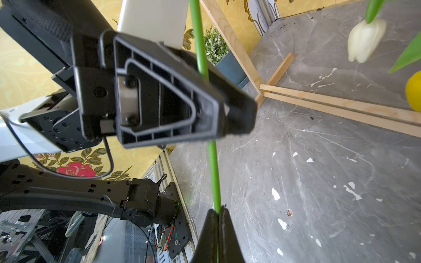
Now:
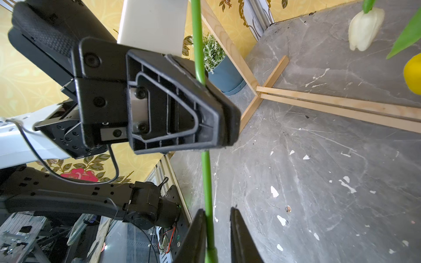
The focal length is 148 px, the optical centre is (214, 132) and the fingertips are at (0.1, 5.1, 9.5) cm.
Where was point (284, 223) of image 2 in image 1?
[285, 227]
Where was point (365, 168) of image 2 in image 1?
[372, 175]
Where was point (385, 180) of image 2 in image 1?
[393, 189]
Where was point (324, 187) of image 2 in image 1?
[328, 193]
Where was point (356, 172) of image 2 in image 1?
[362, 178]
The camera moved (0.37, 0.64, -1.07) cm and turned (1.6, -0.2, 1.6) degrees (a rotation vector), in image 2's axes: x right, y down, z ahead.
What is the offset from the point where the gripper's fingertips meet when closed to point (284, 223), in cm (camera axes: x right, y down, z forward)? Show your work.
Match in image 1: (285, 227)
Lens distortion: small
Corrected for the turn = (285, 227) rotated by (-1.6, 0.2, -1.6) degrees = (290, 231)
Disparity in y = 231 - 223 = 8 px, too small to triangulate
Depth by eye ~ 25.6 cm
Right of the camera ~ 12.1 cm
Down from the camera ~ 14.7 cm
From the fingertips = (right, down, depth) - fingertips = (12.1, 14.7, 25.6) - (0.1, 5.1, 9.5) = (12.0, 9.6, 16.1) cm
Would closing now pinch that exact spot? no
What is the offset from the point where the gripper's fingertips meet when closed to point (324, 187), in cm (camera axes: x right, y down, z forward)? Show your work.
Match in image 1: (328, 193)
Lens distortion: small
Corrected for the turn = (328, 193) rotated by (-1.6, 0.2, -1.6) degrees = (332, 195)
Disparity in x = 332 - 324 = 8 px, too small to triangulate
Depth by eye ~ 24.5 cm
Right of the camera ~ 18.1 cm
Down from the camera ~ 8.6 cm
From the fingertips = (right, down, depth) - fingertips = (18.1, 8.6, 24.5) - (0.1, 5.1, 9.5) = (18.0, 3.5, 15.0) cm
Would closing now pinch that exact spot? no
